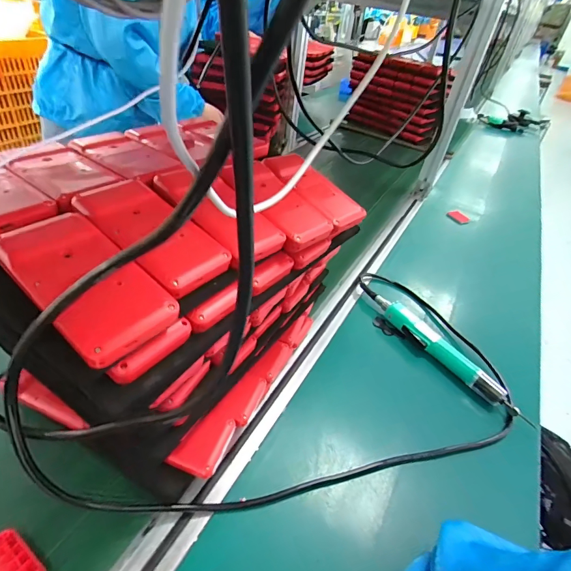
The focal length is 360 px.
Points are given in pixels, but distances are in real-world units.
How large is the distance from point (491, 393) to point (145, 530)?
0.457m

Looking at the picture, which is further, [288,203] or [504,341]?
[504,341]

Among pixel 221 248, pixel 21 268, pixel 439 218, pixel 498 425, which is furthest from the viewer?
pixel 439 218

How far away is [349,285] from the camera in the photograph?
67.4 cm

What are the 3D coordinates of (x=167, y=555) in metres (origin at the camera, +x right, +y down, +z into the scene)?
(-0.107, 0.244, 0.330)

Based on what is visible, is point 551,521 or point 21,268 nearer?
point 21,268

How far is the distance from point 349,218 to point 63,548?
41.5 centimetres

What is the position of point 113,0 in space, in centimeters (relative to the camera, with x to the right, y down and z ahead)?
(-16.2, -26.8, 34.3)

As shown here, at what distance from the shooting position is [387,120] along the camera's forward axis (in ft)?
4.328

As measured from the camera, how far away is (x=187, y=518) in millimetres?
359

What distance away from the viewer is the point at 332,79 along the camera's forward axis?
7.285 ft

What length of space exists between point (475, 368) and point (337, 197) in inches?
12.79

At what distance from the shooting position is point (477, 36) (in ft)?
2.842

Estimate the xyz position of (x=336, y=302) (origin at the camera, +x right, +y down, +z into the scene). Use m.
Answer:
(0.090, 0.031, 0.651)

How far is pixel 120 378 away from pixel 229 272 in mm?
111

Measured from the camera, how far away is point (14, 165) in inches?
12.63

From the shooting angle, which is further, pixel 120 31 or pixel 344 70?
pixel 344 70

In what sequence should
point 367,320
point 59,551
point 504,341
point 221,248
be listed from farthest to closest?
point 504,341 → point 367,320 → point 59,551 → point 221,248

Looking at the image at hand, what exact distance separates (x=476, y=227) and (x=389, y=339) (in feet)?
1.930

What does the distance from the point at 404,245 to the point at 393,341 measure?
1.092ft

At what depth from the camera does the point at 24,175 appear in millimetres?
313

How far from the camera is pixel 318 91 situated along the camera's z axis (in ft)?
7.193

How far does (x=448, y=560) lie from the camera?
11.05 inches
